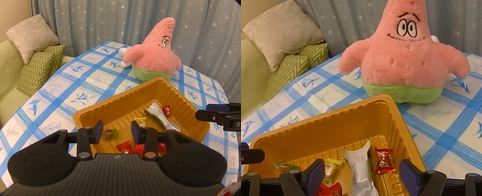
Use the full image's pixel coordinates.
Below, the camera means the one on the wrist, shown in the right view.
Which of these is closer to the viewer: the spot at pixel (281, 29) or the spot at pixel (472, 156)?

It looks like the spot at pixel (472, 156) is nearer.

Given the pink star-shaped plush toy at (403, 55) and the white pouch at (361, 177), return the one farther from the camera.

The pink star-shaped plush toy is the farther one.

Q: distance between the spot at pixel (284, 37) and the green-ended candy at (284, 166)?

About 38.3 inches, straight-line.

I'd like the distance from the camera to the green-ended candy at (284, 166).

Around 12.7 inches.

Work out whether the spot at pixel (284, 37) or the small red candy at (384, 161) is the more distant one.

The more distant is the spot at pixel (284, 37).

